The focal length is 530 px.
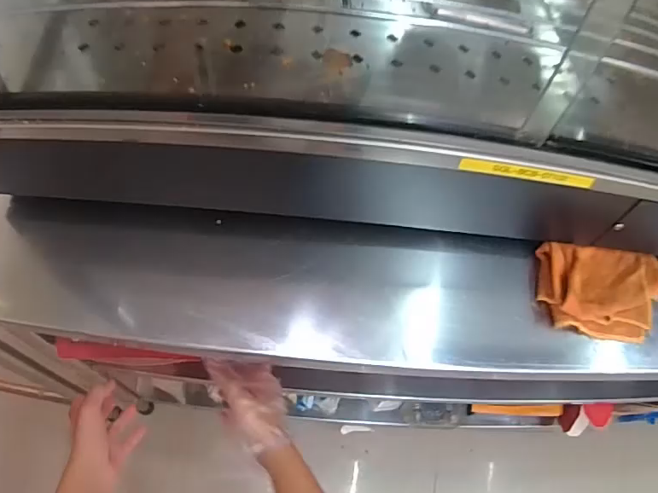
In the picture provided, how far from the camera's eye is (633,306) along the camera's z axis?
0.452 metres

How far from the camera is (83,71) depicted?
1.130 ft

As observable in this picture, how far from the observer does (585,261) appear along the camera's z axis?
1.498 feet

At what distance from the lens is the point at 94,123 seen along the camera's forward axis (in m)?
0.330
